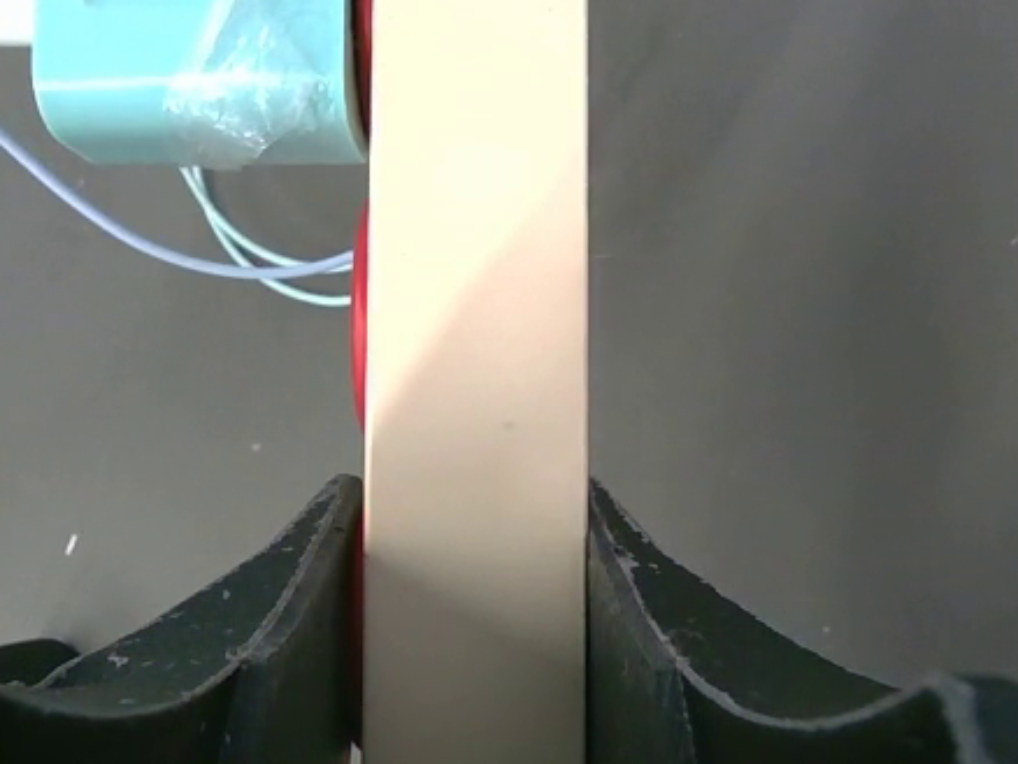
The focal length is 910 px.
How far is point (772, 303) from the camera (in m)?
0.23
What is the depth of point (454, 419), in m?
0.12
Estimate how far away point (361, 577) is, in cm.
11.8
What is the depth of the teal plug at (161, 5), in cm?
12.2
